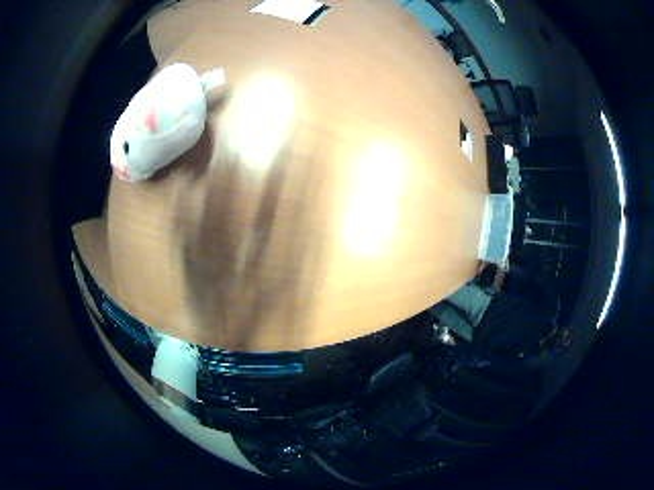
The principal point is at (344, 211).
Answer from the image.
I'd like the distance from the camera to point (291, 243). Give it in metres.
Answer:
0.205
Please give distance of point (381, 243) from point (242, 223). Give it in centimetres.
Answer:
24.0
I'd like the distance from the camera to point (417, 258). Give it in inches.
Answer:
14.4
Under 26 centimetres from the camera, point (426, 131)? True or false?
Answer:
false
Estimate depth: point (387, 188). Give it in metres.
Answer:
0.290
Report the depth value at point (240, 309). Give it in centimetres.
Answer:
16.7
